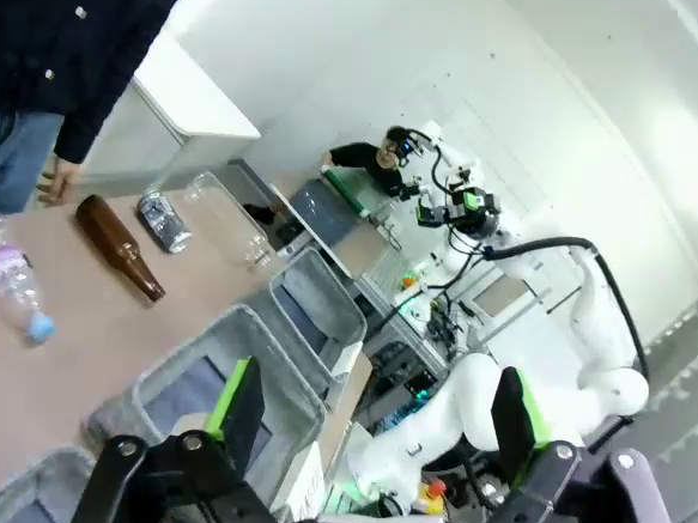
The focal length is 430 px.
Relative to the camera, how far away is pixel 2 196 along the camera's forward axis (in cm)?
58.3

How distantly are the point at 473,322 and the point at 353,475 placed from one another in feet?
5.627

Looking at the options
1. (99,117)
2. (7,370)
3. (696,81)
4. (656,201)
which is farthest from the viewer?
(656,201)

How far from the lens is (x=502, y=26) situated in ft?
8.652

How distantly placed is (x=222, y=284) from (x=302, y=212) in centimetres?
113.4

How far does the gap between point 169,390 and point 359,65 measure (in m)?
3.009

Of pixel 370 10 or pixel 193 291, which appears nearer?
pixel 193 291

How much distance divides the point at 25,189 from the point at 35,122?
0.155 meters

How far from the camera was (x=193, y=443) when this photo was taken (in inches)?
3.74

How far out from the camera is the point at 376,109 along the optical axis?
10.299ft

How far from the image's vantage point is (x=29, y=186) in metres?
0.632

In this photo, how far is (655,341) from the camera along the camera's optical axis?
2.901 meters

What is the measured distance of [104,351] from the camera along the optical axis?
49.1 centimetres

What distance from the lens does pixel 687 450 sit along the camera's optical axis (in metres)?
1.976

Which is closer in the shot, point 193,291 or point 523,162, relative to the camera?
point 193,291

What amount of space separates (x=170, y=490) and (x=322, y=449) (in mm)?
661

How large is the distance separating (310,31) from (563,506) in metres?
3.028

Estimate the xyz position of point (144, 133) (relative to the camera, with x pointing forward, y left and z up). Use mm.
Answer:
(2095, 1102, 692)

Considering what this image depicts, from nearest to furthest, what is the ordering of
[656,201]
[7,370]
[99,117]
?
1. [7,370]
2. [99,117]
3. [656,201]

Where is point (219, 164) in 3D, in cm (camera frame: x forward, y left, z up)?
(353.9, 110.4, 82.9)

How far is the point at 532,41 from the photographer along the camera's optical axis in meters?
2.598

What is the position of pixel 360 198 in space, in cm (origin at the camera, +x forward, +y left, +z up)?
(213.8, -5.9, 31.5)

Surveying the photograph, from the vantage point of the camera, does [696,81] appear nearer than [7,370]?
No
